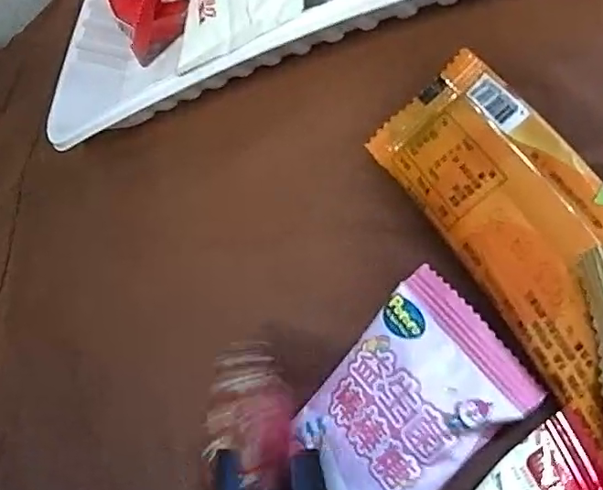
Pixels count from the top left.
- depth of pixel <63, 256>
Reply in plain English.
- Somewhere near 265mm.
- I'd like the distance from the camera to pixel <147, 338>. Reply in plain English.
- The depth is 209mm.
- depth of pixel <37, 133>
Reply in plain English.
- Pixel <37, 133> sits about 329mm away.
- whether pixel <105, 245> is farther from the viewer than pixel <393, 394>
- yes
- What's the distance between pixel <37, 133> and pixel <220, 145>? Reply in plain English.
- 185mm or so.
